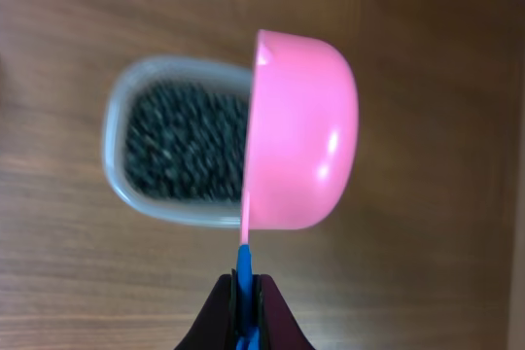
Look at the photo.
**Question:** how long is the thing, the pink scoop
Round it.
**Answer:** 2 inches

